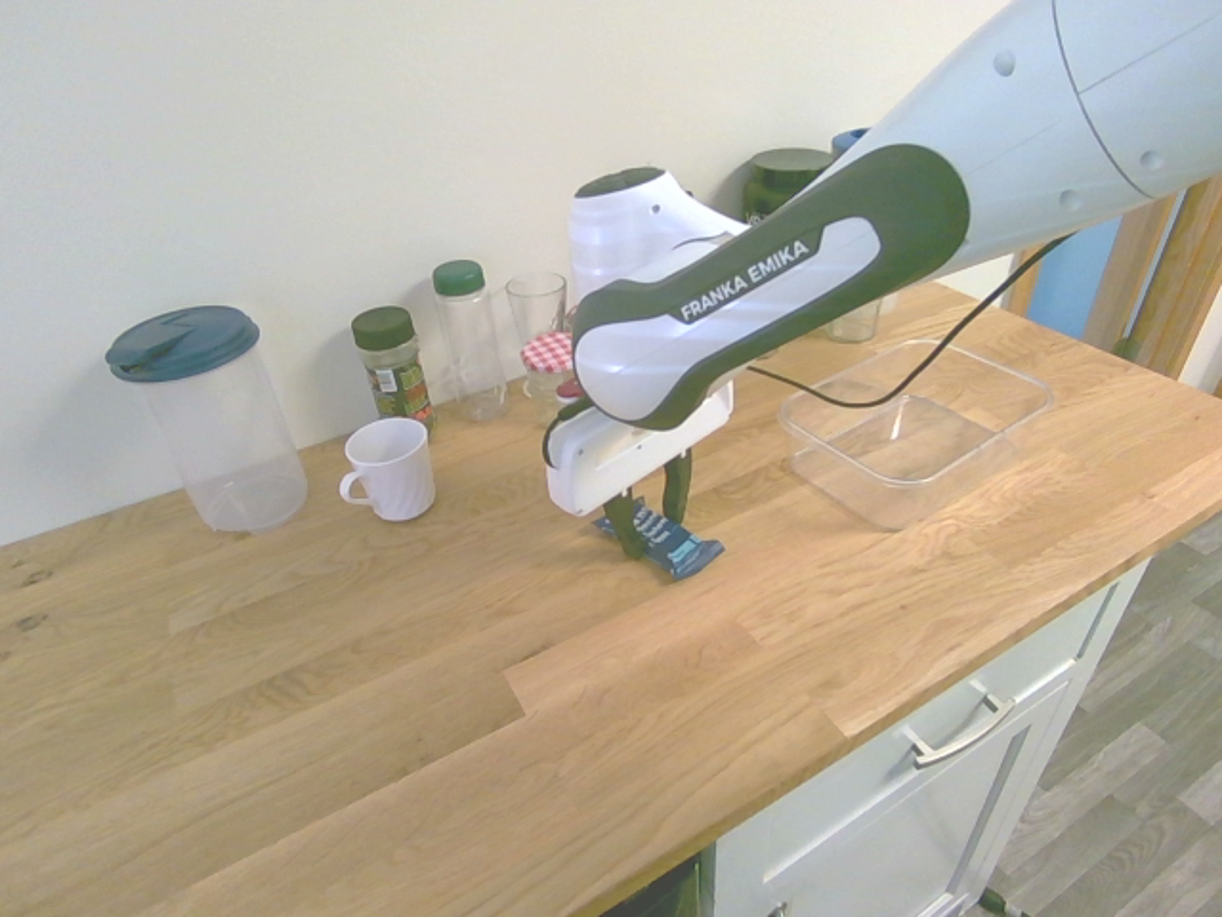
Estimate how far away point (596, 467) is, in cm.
61.8
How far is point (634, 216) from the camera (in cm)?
51.8
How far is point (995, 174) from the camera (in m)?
0.32
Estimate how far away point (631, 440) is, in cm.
63.7
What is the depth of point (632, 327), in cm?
43.7
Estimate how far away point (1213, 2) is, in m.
0.26
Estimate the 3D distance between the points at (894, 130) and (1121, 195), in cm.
9.8
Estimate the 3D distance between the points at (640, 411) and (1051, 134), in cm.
24.6
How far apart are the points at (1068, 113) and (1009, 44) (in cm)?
4.0
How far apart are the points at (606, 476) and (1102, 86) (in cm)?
42.0
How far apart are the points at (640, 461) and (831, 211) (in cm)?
33.4
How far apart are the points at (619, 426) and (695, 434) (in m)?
0.10
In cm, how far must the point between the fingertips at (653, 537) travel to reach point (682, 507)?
4.2
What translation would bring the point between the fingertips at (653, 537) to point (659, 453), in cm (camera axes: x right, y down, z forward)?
0.1, -8.2, -7.5
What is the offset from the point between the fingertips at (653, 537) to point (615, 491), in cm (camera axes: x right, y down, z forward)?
-3.8, -4.9, -9.3
